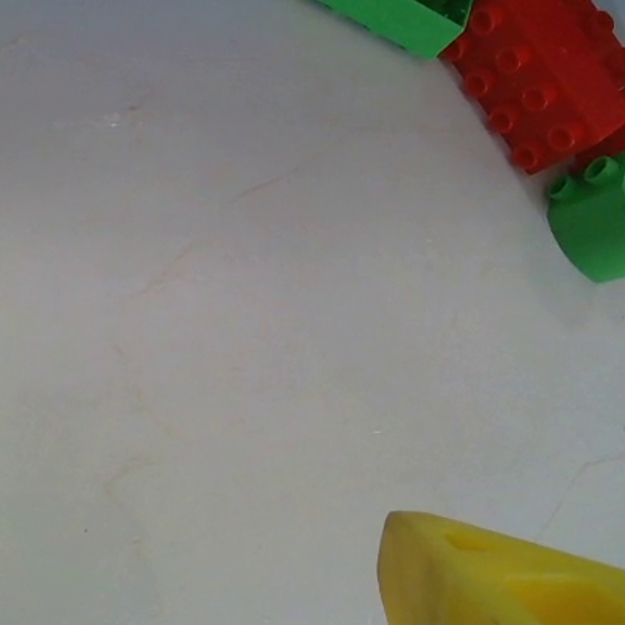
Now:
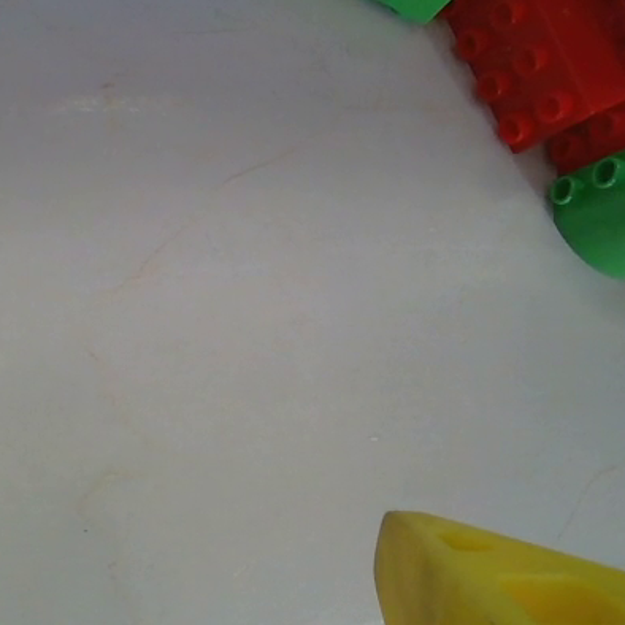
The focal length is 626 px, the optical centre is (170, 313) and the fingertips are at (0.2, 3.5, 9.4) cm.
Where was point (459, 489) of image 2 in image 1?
[456, 481]
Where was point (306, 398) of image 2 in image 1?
[316, 396]
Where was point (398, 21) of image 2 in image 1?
[406, 56]
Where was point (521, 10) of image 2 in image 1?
[524, 56]
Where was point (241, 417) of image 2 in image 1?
[256, 412]
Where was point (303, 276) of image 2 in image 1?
[313, 283]
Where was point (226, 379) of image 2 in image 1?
[241, 377]
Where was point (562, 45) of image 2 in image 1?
[559, 80]
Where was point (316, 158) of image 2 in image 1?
[327, 177]
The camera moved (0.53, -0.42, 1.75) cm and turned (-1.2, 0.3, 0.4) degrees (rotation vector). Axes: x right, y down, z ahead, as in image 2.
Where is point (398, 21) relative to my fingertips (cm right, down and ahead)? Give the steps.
In image 1: (406, 56)
Lens distortion: too large to triangulate
Depth by eye ≈ 21.0 cm
Right of the camera ≈ 7.8 cm
Down from the camera ≈ -9.9 cm
Offset = (right, down, depth) − fingertips = (7.8, -9.9, 21.0) − (0.2, 3.5, 9.4) = (7.6, -13.4, 11.6) cm
Is that point where the fingertips would close? no
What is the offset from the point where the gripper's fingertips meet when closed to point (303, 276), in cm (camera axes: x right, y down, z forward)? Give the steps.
In image 1: (313, 283)
Lens distortion: small
With the camera's turn undone = (313, 283) rotated by (1.2, -0.3, -0.4) degrees = (309, 269)
Parallax in y = 269 − 276 = -7 px, too small to triangulate
Depth by eye ≈ 18.8 cm
Right of the camera = (x − centre x) × depth ÷ focal length = (303 − 170) × 18.8 ÷ 626 = 4.0 cm
Down from the camera = (y − centre y) × depth ÷ focal length = (276 − 313) × 18.8 ÷ 626 = -1.1 cm
Offset = (right, down, depth) − fingertips = (4.0, -1.1, 18.8) − (0.2, 3.5, 9.4) = (3.8, -4.6, 9.4) cm
Is that point where the fingertips would close? no
